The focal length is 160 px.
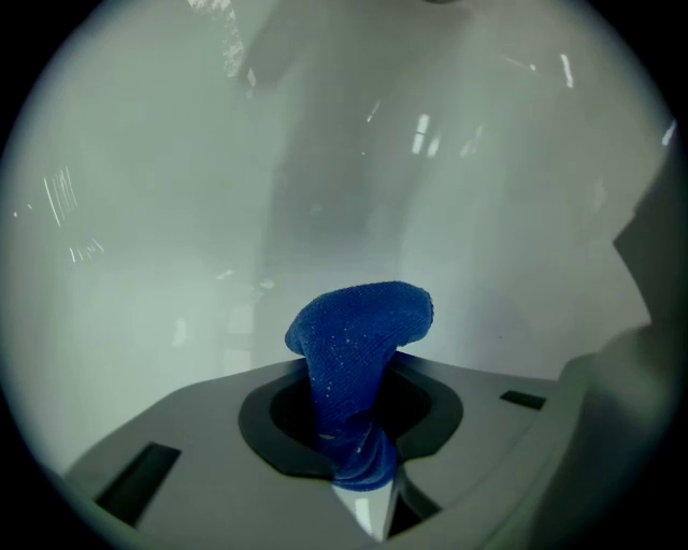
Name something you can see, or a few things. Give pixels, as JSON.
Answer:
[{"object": "blue cloth", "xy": [361, 332]}]

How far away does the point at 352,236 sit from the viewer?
206mm

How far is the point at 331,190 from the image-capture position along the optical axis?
198mm
